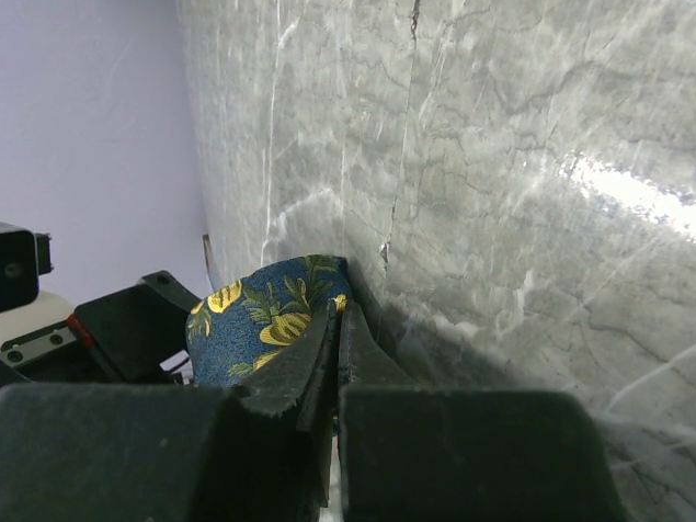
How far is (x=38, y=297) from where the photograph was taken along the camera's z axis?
0.253 m

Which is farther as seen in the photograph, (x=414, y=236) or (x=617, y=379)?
(x=414, y=236)

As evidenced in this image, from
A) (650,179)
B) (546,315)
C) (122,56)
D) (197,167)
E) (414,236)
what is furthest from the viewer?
(197,167)

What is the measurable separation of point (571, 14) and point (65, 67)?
620mm

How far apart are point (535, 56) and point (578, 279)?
4.0 centimetres

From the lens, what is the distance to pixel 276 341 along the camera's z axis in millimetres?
148

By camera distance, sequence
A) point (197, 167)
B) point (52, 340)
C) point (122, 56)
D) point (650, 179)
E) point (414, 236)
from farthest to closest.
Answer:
1. point (197, 167)
2. point (122, 56)
3. point (52, 340)
4. point (414, 236)
5. point (650, 179)

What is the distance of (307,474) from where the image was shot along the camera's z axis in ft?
0.217

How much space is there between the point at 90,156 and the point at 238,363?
0.562 meters

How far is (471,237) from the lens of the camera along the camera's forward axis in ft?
0.325

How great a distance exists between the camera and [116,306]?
24.9 cm

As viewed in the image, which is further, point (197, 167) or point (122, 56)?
point (197, 167)

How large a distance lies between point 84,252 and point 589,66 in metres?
0.728

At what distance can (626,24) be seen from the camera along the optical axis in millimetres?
59

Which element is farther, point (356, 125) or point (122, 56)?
point (122, 56)

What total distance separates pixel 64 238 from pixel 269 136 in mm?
533

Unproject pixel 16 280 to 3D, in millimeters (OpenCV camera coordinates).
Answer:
(-171, 10, 224)

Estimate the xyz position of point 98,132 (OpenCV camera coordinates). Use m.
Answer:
(-0.330, -0.170, 0.570)

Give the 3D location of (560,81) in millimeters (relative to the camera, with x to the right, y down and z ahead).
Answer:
(36, -30, 70)

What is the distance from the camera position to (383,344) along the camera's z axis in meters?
0.156

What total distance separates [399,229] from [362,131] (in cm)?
3.6

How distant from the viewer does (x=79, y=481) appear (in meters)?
0.030

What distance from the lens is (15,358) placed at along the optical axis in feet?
0.679
